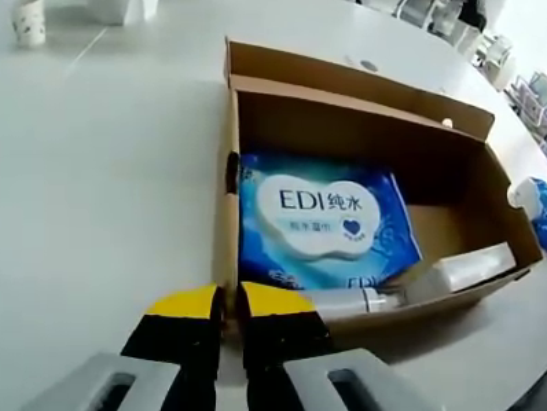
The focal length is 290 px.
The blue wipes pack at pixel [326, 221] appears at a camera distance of 224 millimetres.
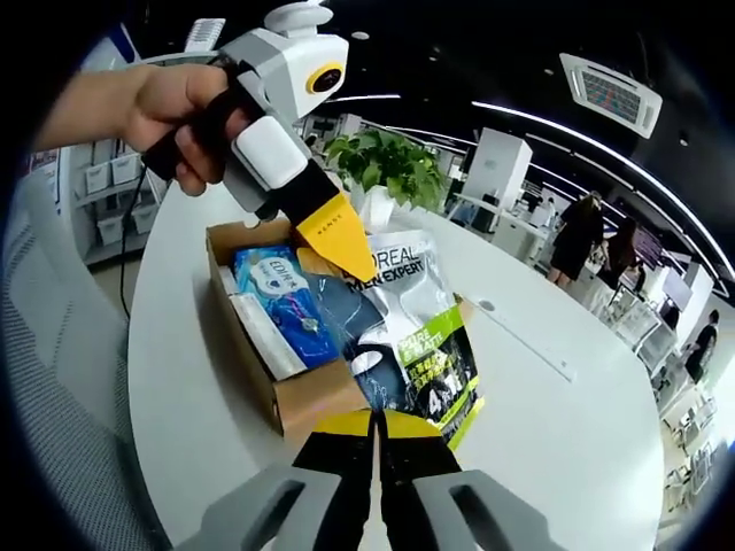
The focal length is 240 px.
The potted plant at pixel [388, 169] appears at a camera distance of 615 millimetres.
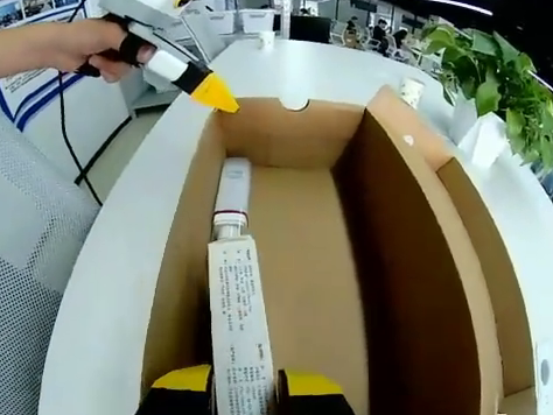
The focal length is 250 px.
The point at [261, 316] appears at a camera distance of 107 millimetres.
